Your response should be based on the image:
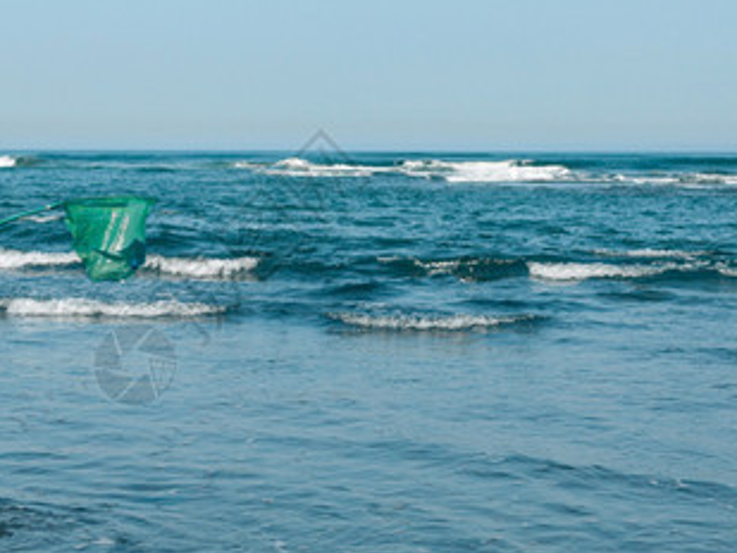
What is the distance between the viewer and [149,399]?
8305mm

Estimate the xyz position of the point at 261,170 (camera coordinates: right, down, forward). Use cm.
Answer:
(-455, -448, 5640)

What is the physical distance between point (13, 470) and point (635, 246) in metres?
16.2

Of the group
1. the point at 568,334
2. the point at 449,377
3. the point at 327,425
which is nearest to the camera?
the point at 327,425

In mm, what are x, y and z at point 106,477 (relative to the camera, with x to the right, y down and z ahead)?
(-1236, 951, 6239)

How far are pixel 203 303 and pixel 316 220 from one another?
40.9ft

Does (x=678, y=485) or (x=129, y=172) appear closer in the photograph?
(x=678, y=485)

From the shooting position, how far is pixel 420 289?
15.8 meters

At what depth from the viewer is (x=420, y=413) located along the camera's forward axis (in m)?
8.04

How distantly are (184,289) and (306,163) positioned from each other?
3769cm

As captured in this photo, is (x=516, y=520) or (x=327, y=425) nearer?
(x=516, y=520)

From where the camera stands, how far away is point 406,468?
21.5 feet

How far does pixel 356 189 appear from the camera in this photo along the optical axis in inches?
1570

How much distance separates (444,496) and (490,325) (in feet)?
21.2

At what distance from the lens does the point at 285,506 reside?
5.76m

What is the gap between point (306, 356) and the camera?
10446mm

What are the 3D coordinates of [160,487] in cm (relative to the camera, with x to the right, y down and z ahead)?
(-95, 96, 607)

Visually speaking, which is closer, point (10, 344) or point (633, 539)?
point (633, 539)

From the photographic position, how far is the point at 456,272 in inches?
689

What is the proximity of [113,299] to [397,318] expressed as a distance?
3.37 metres

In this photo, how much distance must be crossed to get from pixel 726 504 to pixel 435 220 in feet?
67.7

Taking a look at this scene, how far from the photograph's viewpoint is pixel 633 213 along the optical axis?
3024cm

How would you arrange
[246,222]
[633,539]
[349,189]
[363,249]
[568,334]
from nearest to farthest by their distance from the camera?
1. [633,539]
2. [568,334]
3. [363,249]
4. [246,222]
5. [349,189]
